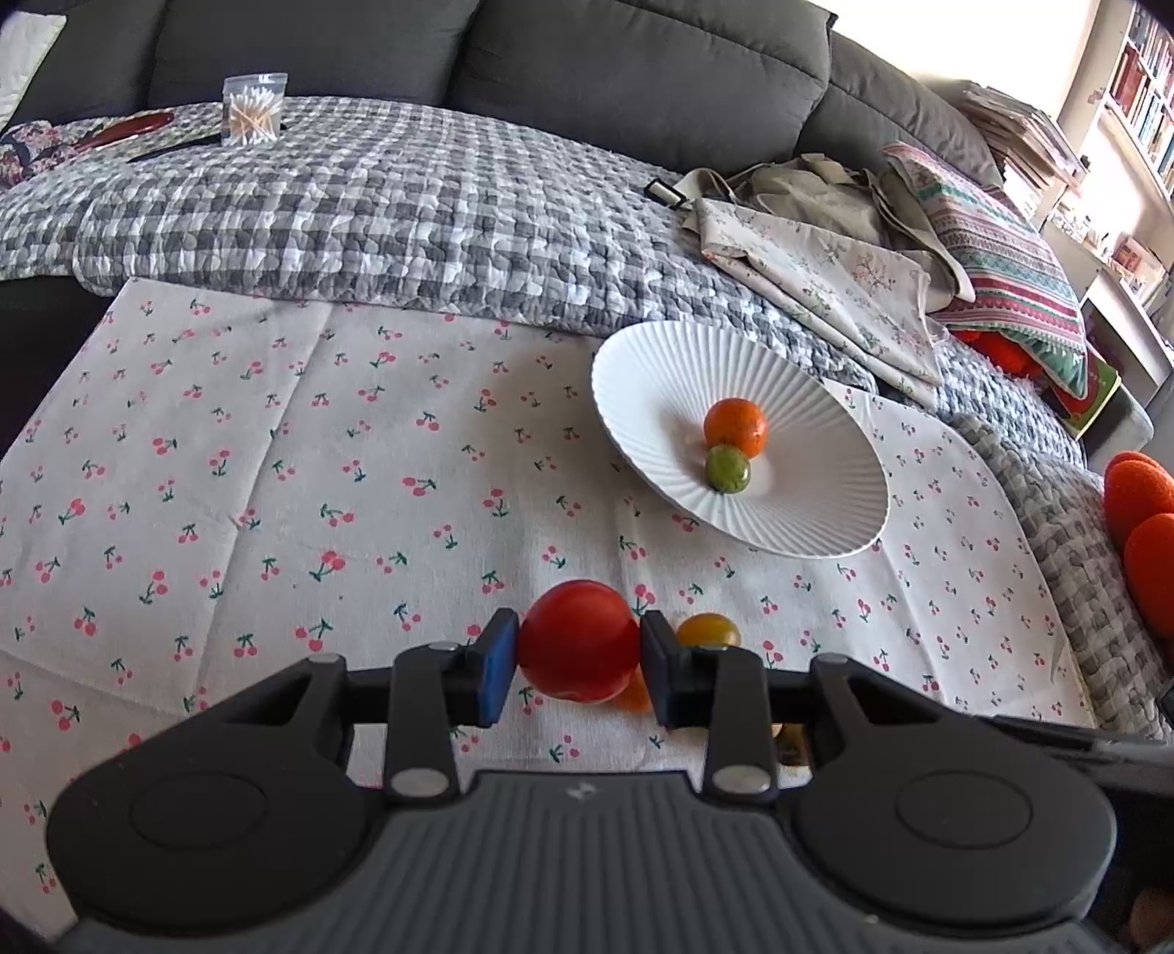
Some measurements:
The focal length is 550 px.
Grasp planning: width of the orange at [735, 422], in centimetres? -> Somewhere near 4.2 centimetres.
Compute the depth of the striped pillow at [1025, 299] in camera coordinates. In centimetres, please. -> Somewhere near 53.5 centimetres.
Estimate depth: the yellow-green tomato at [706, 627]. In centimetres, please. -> Close to 24.8 centimetres.
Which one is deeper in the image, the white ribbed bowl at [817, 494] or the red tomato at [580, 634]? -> The white ribbed bowl, it's more distant.
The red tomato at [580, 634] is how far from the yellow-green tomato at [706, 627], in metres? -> Roughly 0.130 metres.
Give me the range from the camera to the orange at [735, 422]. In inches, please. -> I'd say 13.3 inches.
